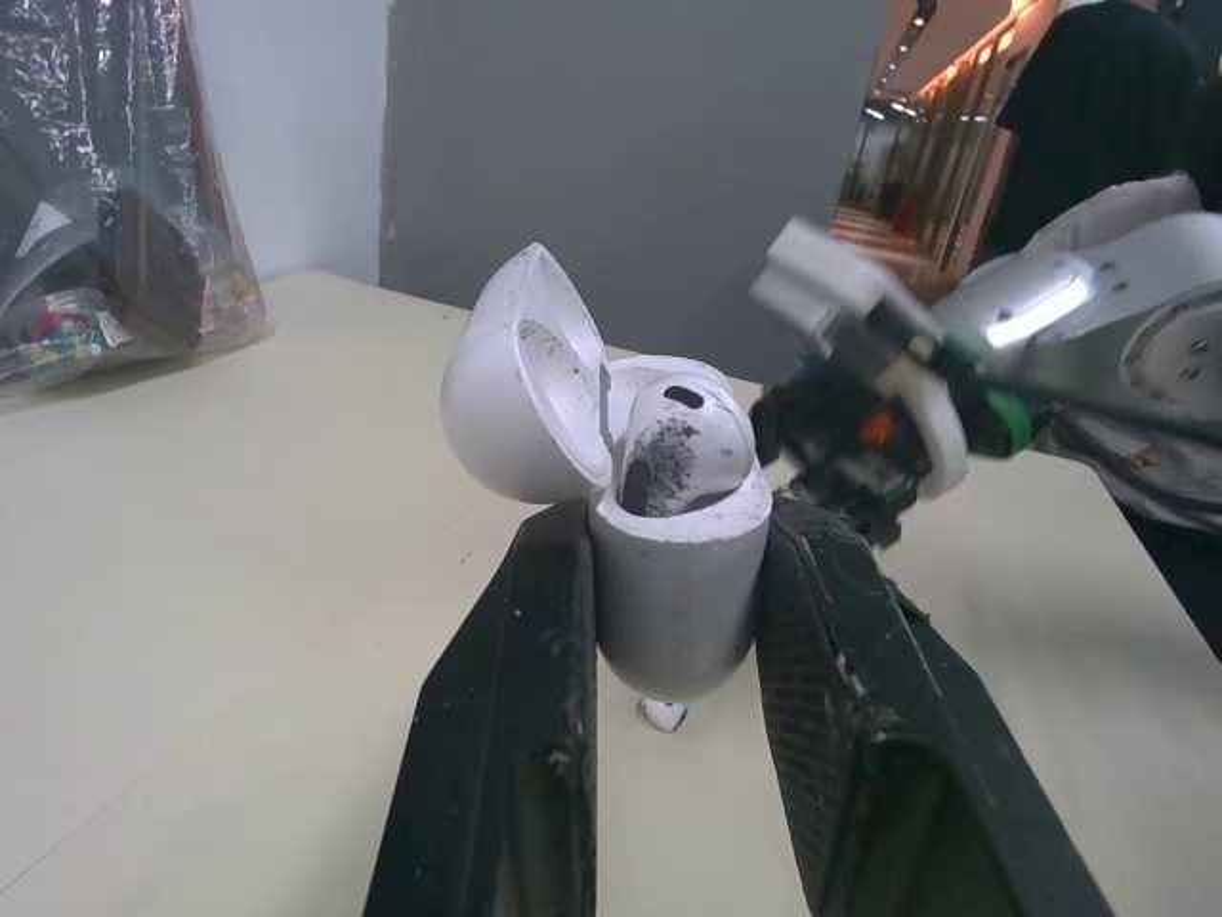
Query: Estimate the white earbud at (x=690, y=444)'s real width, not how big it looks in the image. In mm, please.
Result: 14 millimeters
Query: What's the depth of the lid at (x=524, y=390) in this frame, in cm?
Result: 7.6 centimeters
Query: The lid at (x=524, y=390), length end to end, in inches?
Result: 1.1 inches
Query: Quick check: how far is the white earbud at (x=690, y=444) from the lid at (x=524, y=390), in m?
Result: 0.019 meters
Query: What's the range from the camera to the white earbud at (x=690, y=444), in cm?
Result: 8.2 centimeters
